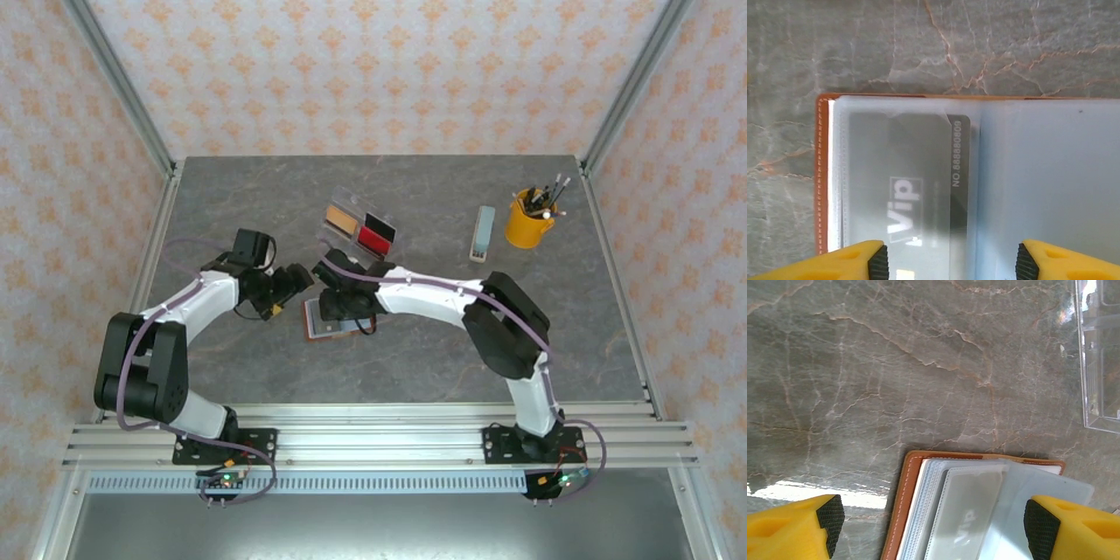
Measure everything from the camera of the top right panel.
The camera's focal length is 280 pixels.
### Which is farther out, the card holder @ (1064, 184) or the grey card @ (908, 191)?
grey card

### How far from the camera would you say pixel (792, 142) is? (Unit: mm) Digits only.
159

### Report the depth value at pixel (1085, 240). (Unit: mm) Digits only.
98

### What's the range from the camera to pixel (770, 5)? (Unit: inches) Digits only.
6.2

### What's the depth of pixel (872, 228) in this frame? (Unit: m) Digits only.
0.130

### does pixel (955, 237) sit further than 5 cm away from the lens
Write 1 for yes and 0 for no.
1

